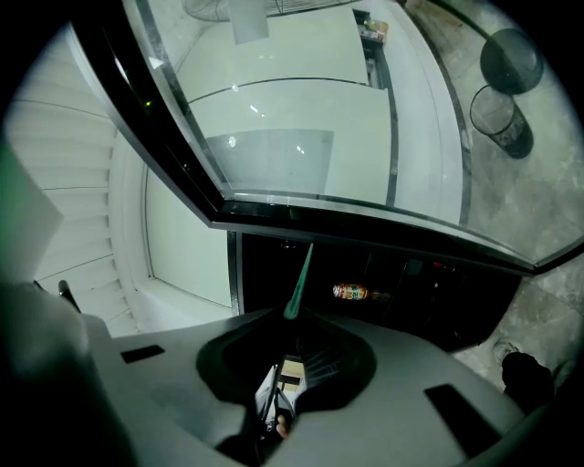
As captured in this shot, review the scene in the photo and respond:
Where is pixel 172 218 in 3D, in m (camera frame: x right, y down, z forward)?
(-0.982, -0.150, 0.906)

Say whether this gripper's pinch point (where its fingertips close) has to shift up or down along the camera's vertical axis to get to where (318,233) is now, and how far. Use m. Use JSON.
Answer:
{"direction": "up", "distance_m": 0.057}

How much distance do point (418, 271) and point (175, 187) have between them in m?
0.692

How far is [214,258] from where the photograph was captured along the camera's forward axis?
2.969 feet

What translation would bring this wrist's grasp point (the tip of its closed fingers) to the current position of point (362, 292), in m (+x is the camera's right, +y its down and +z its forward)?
(0.252, 0.142, 0.328)

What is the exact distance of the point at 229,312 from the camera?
0.955 meters

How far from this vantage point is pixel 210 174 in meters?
0.120

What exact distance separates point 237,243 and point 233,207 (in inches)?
3.56

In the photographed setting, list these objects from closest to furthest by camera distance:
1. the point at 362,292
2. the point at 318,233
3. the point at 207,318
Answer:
1. the point at 318,233
2. the point at 362,292
3. the point at 207,318

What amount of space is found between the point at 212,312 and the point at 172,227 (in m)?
0.765

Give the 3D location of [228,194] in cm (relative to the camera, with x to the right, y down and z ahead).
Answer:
(-7.4, -4.9, 14.8)

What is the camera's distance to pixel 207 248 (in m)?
0.899

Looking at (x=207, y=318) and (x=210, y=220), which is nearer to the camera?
(x=210, y=220)

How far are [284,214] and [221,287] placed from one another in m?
1.055

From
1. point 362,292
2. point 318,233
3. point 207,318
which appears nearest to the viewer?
point 318,233

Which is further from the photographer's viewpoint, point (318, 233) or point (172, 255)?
point (172, 255)

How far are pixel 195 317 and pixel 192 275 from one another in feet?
1.141

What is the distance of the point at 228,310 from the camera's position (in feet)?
3.186

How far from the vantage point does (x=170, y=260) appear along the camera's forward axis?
1005 millimetres

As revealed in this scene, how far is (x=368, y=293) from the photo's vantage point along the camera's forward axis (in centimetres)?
44.0

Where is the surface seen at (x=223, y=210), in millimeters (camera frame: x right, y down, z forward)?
(-83, -32, 153)

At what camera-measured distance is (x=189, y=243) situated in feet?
3.018

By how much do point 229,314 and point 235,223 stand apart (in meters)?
1.086

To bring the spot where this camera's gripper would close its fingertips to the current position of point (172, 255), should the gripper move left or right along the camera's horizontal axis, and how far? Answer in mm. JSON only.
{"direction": "left", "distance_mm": 1048}

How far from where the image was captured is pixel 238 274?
242 millimetres

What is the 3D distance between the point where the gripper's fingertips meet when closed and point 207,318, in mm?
1132
